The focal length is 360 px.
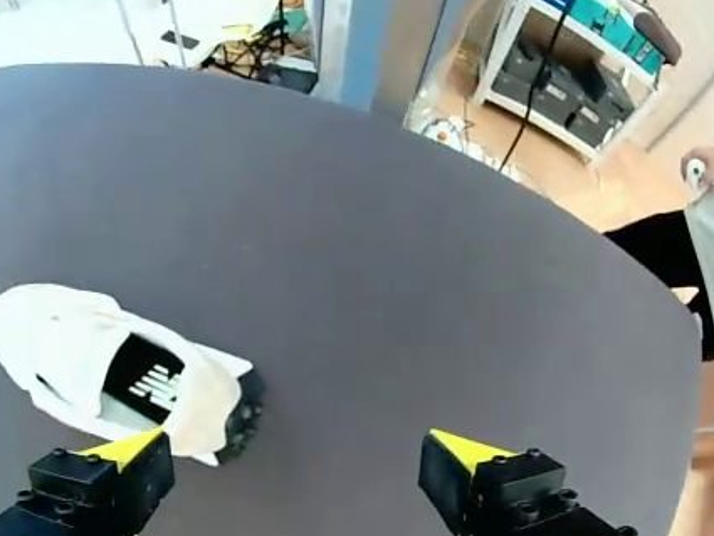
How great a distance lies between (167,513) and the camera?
8.59 inches

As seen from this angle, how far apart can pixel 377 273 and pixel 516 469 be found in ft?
0.900

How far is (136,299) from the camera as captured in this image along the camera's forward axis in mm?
289

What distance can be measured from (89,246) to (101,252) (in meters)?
0.020

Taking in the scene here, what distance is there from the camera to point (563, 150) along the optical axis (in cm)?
170.4

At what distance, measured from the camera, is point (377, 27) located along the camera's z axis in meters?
0.553

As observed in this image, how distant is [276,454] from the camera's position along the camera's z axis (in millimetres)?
260

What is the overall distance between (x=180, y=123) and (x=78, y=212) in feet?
0.552

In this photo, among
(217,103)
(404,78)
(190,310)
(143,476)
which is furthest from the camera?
(404,78)

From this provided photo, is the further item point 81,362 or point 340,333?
point 340,333

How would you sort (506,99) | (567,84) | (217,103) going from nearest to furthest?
1. (217,103)
2. (567,84)
3. (506,99)

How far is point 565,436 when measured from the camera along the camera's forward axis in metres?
0.306

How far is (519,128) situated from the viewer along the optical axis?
1.611 meters

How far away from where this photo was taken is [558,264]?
388mm

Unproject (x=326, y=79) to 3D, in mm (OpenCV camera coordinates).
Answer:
(-55, -447, 758)

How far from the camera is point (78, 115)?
0.371m

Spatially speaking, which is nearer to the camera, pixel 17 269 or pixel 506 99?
pixel 17 269

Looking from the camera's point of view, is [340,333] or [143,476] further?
[340,333]

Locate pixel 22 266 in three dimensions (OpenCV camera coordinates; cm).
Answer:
(-38.0, -1.3, 27.5)

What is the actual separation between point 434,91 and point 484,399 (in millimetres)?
723

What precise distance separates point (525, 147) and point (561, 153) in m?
0.285

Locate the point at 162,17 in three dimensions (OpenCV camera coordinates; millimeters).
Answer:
(-716, -1045, 1010)

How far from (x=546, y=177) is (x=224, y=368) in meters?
1.802
